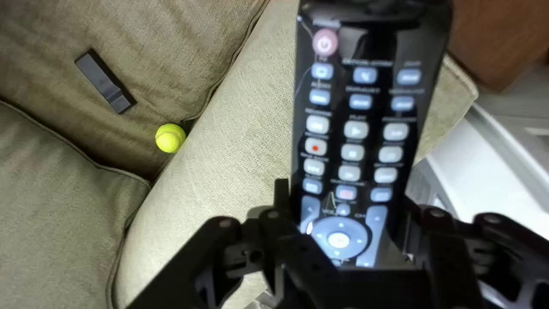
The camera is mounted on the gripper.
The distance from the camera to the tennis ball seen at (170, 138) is 69 centimeters.
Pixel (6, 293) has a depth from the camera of 49 centimeters.
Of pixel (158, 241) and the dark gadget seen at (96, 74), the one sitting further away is the dark gadget seen at (96, 74).
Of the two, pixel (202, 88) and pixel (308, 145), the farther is pixel (202, 88).
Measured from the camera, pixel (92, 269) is 57 centimeters away.
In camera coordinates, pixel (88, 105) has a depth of 68 centimeters.
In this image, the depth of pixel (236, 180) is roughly 45 centimeters.
